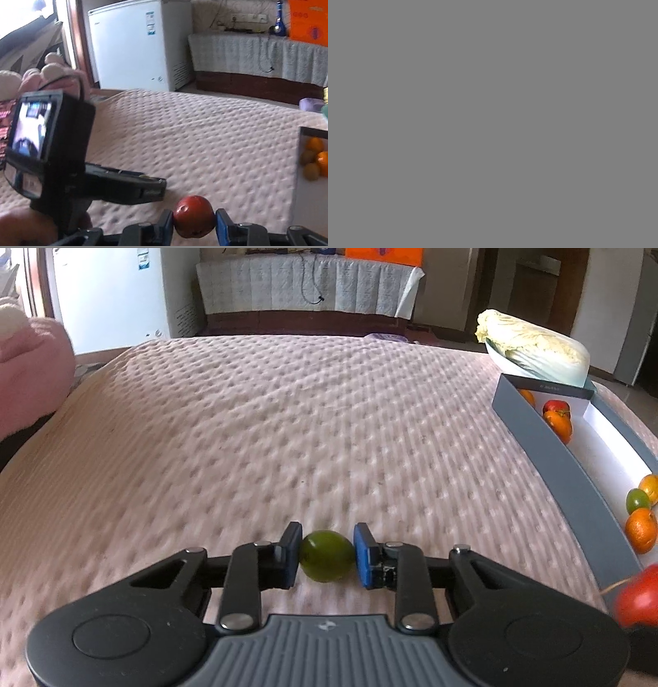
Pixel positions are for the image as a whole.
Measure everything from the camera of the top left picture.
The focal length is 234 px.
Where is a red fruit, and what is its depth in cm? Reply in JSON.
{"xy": [194, 221], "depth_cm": 13.7}
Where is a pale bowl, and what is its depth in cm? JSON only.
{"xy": [327, 111], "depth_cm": 44.5}
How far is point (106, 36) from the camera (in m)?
1.840
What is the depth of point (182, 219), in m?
0.139
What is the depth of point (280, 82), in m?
1.644
